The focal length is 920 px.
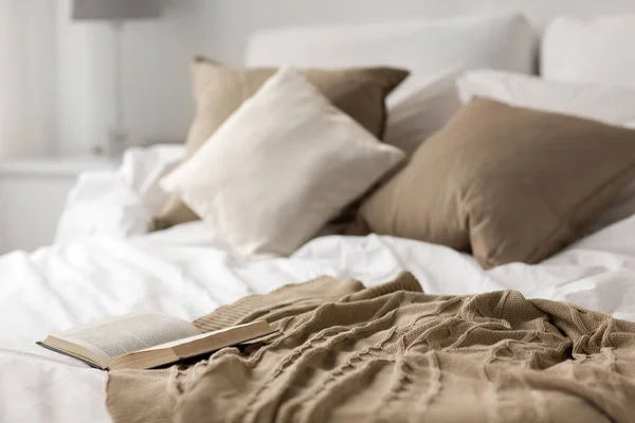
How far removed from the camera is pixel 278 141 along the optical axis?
7.47ft

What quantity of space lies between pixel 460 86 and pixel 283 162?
0.58 meters

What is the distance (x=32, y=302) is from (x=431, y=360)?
0.86 meters

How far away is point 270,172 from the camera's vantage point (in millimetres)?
2230

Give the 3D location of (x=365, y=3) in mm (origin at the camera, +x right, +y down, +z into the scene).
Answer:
(163, -703, 3094)

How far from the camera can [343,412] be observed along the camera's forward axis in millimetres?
964

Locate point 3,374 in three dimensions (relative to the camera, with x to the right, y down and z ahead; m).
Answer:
(-0.39, 0.20, 1.15)

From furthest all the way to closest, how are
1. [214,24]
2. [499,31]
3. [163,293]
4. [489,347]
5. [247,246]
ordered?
[214,24]
[499,31]
[247,246]
[163,293]
[489,347]

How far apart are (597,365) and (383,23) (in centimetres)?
207

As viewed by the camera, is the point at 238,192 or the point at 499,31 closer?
the point at 238,192

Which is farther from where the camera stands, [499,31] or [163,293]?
[499,31]

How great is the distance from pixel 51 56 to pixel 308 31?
1.17 m

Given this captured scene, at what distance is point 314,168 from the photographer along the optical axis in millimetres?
2232

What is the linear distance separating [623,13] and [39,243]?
2.07 meters

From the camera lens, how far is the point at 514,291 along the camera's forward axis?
1376mm

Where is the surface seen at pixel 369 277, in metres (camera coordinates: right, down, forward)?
(0.10, 0.13, 1.81)

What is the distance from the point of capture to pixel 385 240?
204 cm

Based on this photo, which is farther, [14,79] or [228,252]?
[14,79]

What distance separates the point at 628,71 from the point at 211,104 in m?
1.14

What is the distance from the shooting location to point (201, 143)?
8.30 feet

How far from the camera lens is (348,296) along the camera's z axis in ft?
4.81

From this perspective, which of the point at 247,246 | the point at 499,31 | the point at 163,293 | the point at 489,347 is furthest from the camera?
the point at 499,31

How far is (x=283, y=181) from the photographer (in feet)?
7.29
